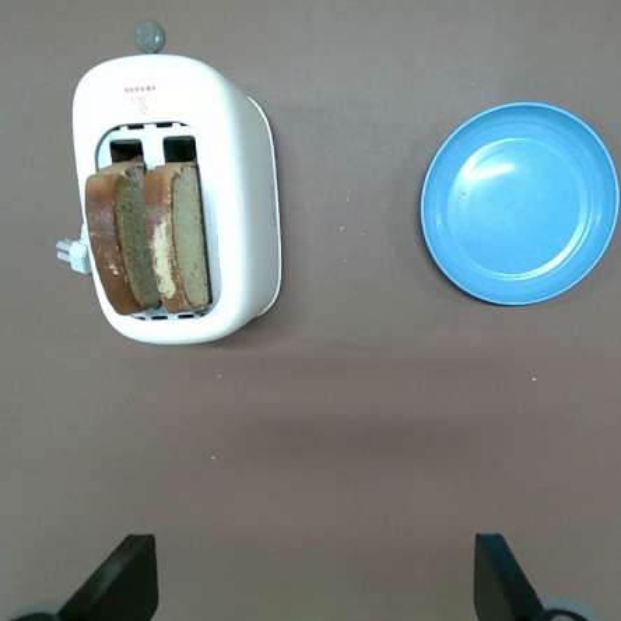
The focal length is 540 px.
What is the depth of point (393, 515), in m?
0.646
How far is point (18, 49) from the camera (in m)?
0.546
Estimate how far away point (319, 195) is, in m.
0.568
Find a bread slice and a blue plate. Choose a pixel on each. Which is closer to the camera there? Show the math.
Bread slice: pixel (174, 216), depth ≈ 35.8 cm
Blue plate: pixel (522, 192), depth ≈ 55.5 cm
Comparison: 35.8 < 55.5
Closer: bread slice
